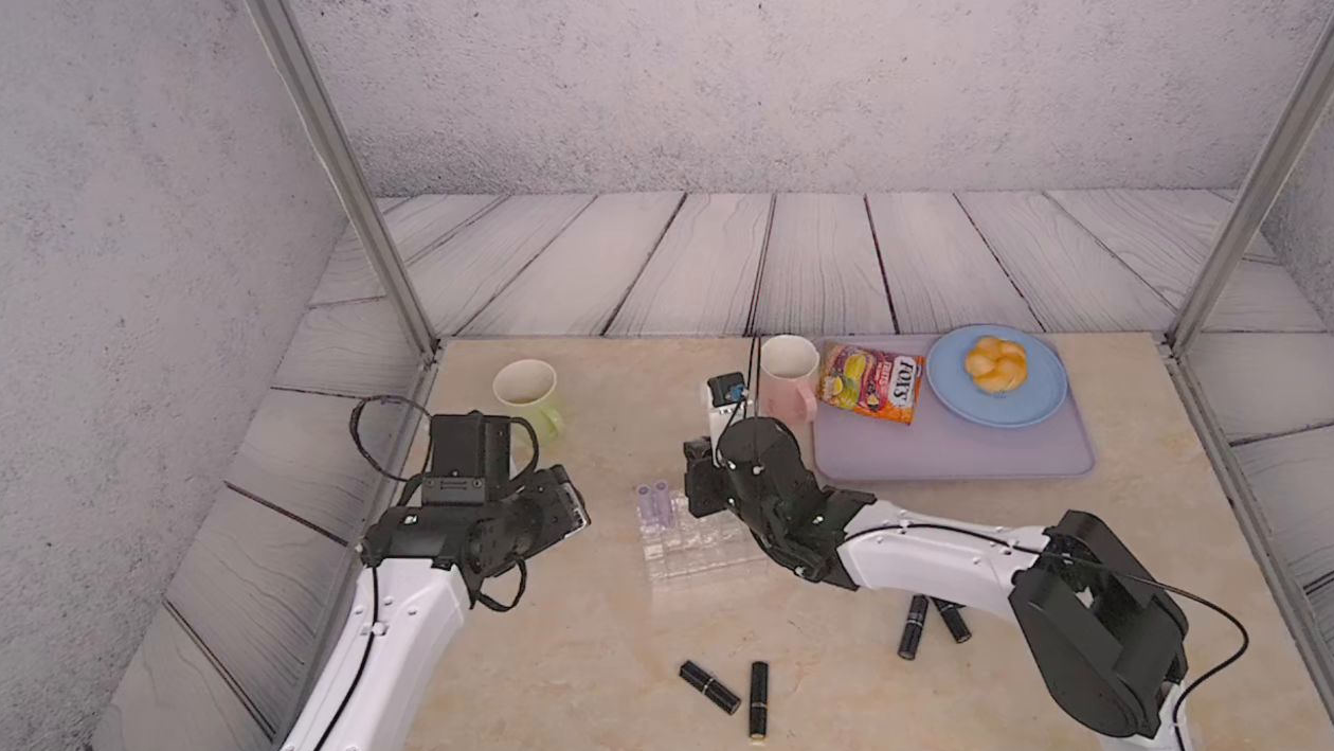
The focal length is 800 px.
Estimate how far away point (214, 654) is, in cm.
79.3
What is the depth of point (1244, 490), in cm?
111.1
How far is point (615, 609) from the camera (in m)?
0.95
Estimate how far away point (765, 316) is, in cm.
124.3
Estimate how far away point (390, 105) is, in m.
0.98
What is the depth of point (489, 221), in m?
1.11
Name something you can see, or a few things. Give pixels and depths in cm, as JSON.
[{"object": "bread roll", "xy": [996, 365], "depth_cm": 115.1}]
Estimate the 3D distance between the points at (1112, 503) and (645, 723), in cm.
64.6
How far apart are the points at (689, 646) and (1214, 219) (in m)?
0.91
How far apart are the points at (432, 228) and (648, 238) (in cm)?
30.2
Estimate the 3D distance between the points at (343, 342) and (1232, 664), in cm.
103.7
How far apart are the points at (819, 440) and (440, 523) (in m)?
0.62
